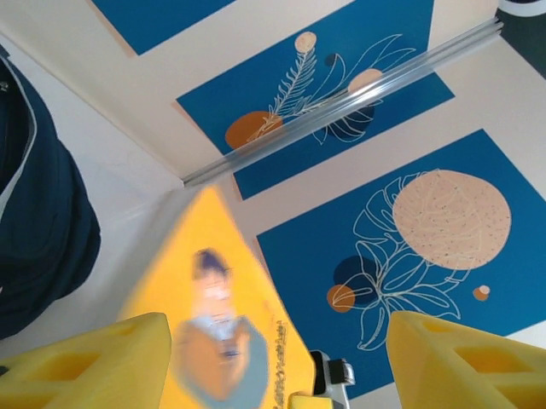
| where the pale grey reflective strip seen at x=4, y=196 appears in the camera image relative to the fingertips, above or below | Above |
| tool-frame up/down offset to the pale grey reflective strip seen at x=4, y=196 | Down by 2 cm |
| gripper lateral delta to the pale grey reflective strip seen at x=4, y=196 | Left by 19 cm |
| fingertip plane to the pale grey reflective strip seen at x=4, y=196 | 14 cm |
